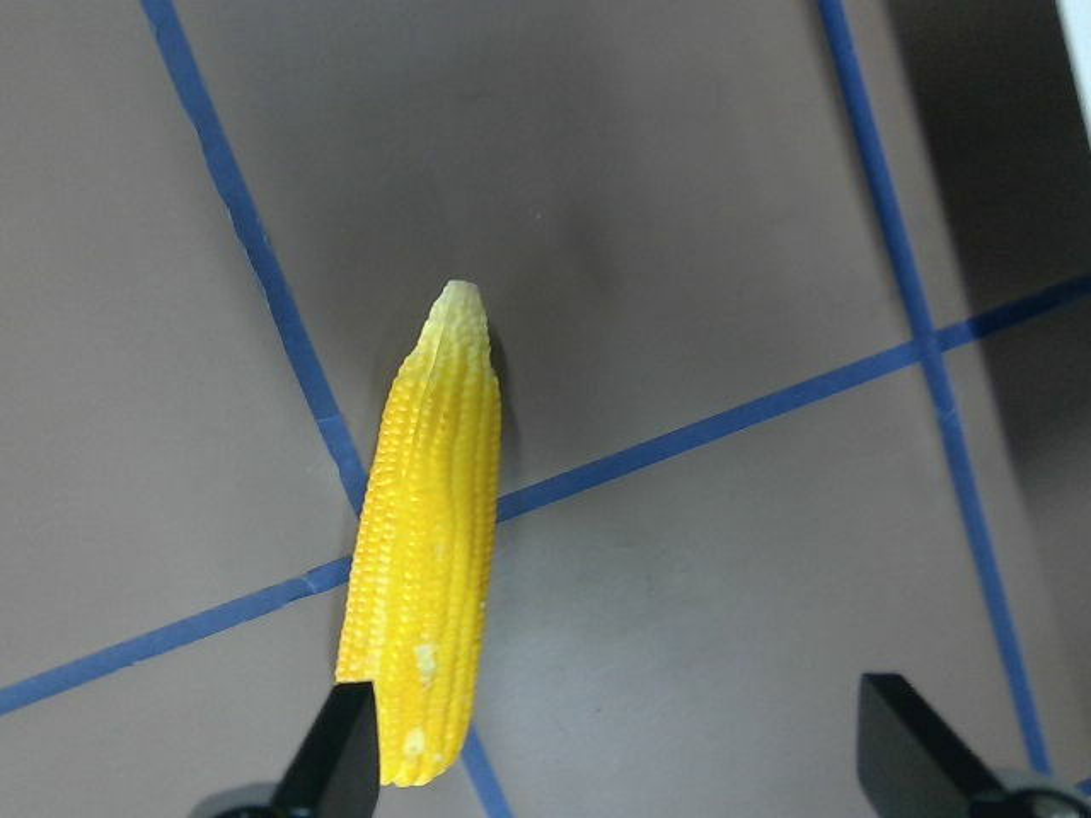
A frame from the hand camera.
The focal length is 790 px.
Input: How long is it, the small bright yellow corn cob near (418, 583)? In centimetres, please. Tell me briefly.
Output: About 17.0 cm.
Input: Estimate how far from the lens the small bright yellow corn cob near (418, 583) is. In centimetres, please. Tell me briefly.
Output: Depth: 25.9 cm.
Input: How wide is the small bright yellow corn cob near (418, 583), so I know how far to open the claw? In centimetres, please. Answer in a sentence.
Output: I'd say 4.4 cm.
